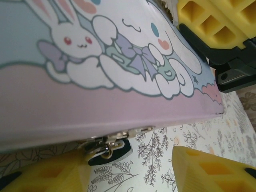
1. Sideways and up-down adjustment to point the claw at the tin at pixel [120, 60]? Answer in cm. A rough figure will do. Use a full sentence.
Aiming the tool tip at the tin at pixel [120, 60] without moving forward requires 0 centimetres left and 6 centimetres up.
2. Estimate depth: the tin at pixel [120, 60]. Answer in cm. A rough figure will do. Use a full sentence.
The camera is separated from the tin at pixel [120, 60] by 5 centimetres.
